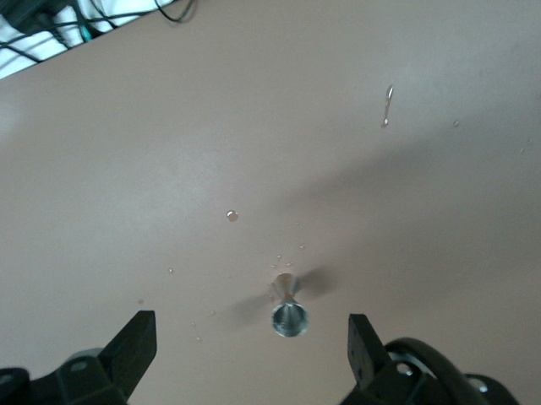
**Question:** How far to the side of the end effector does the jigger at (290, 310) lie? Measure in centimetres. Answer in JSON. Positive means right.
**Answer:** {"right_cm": 3.2}

